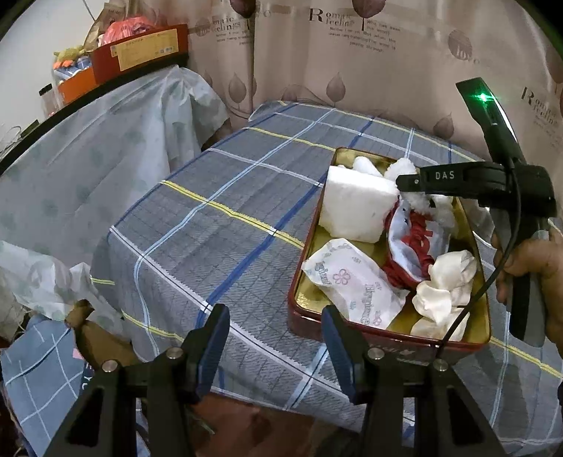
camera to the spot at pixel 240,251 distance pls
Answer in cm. 22.8 cm
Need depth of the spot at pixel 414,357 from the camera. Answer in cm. 14.1 cm
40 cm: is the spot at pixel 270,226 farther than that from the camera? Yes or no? no
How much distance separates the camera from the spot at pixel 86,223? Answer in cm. 51.2 cm
